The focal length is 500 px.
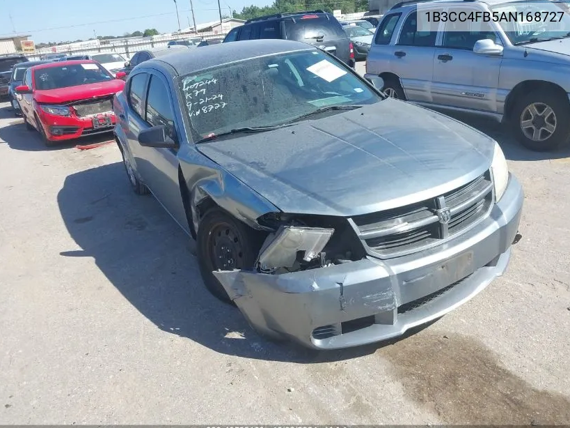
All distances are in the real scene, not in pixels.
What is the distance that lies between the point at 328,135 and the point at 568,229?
2413 millimetres

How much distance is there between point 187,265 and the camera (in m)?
4.50

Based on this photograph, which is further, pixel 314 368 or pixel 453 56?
pixel 453 56

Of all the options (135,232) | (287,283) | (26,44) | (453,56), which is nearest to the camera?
(287,283)

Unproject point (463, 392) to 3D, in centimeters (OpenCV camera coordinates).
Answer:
(98, 98, 272)

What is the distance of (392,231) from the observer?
2.76 metres

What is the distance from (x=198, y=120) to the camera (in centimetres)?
391

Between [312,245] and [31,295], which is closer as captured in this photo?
[312,245]

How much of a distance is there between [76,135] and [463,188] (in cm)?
876

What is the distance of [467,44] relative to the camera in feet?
22.7

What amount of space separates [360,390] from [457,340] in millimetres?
756

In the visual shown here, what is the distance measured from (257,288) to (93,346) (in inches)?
58.2

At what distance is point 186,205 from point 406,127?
1.83 metres

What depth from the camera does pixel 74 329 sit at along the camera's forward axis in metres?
3.75

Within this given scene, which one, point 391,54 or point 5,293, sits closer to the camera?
point 5,293

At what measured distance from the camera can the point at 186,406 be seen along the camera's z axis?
9.34 feet

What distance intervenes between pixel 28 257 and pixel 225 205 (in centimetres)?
306

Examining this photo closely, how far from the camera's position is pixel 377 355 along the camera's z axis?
122 inches

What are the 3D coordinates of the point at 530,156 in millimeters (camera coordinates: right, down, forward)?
(3085, -721, 6222)

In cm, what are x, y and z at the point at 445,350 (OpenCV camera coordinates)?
(99, 84, 305)

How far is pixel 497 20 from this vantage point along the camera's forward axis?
6575mm

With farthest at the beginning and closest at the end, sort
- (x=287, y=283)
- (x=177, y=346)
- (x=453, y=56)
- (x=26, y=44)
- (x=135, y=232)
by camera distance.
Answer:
1. (x=26, y=44)
2. (x=453, y=56)
3. (x=135, y=232)
4. (x=177, y=346)
5. (x=287, y=283)

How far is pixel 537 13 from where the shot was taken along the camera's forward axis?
6782mm
